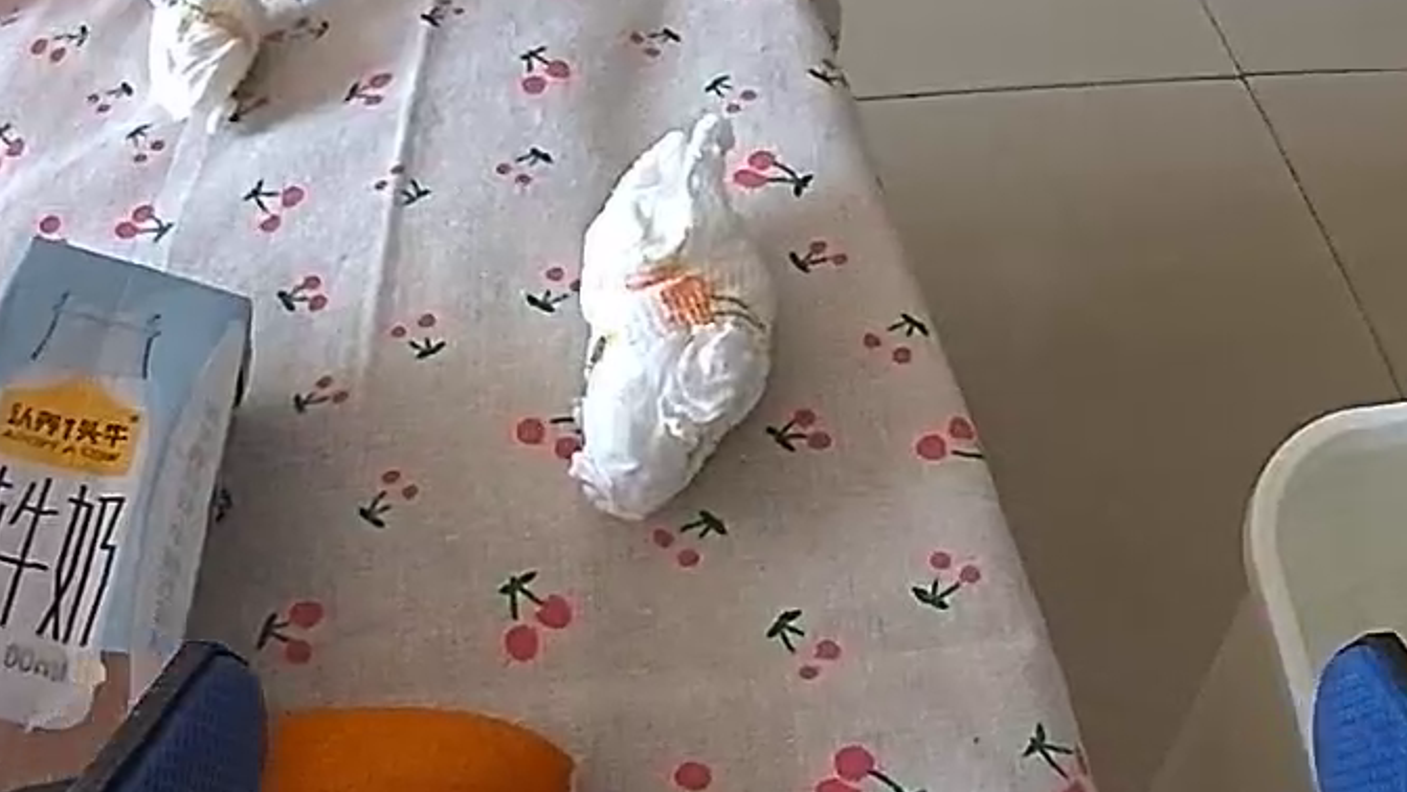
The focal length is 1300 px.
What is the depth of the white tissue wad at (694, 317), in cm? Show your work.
Real size ≈ 3.8 cm
Endpoints: (581, 313), (771, 321)
Size in the image = √((771 - 581)² + (321 - 313)²) = 190 px
Distance = focal length × real size / size in the image = 1300 × 3.8 / 190 = 26.0 cm
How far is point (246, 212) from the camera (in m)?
0.292
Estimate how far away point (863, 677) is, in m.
0.223
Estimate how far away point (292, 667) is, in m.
0.216
